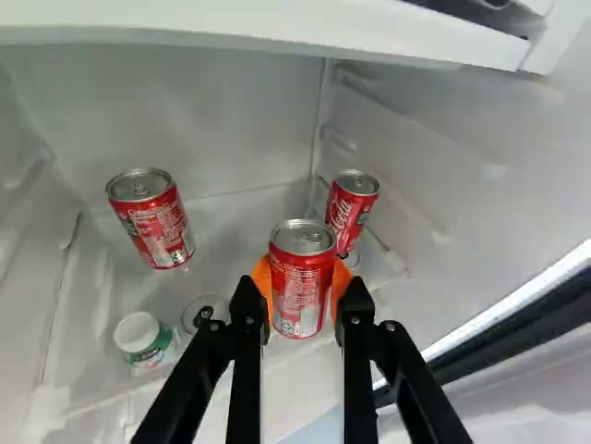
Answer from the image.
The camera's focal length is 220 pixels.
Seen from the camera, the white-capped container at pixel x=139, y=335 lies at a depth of 23.8 cm.
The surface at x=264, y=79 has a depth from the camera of 33.5 cm.
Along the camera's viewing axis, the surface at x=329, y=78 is 35.5 cm out.
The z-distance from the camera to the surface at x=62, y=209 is 26.1 cm.
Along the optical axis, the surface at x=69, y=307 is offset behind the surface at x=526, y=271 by 3.8 cm.
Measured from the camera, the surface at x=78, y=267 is 26.5 cm away.
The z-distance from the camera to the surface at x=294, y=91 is 36.3 cm.
